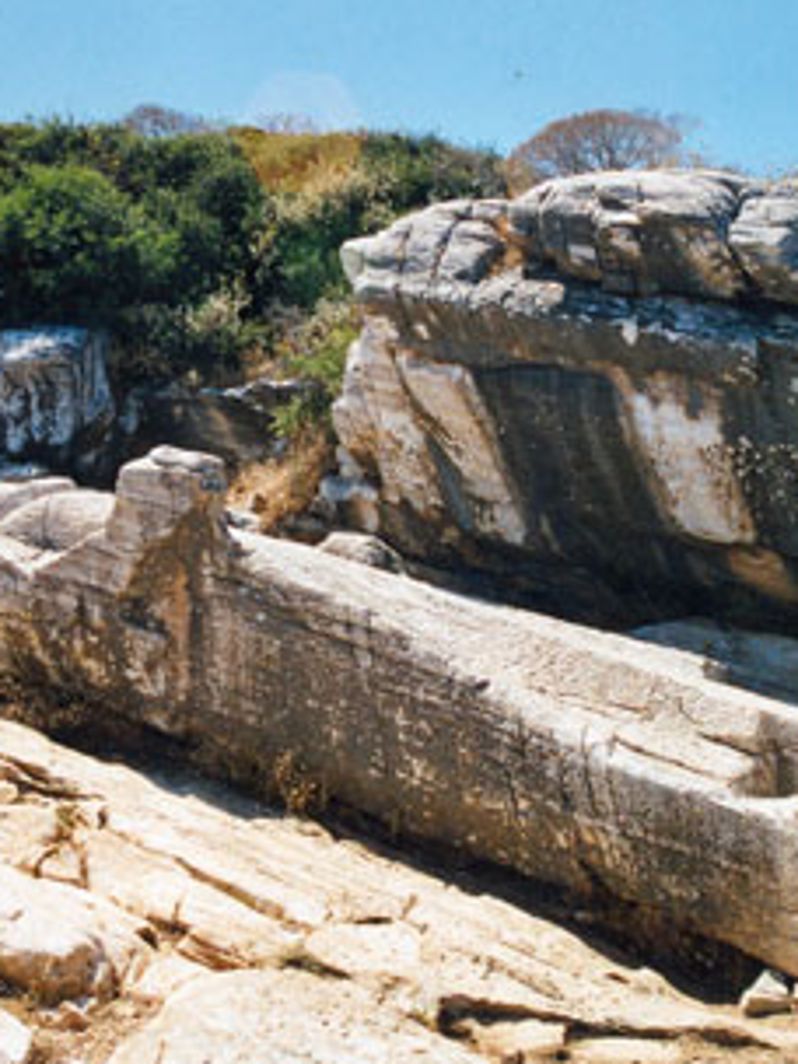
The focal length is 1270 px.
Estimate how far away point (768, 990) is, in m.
6.664
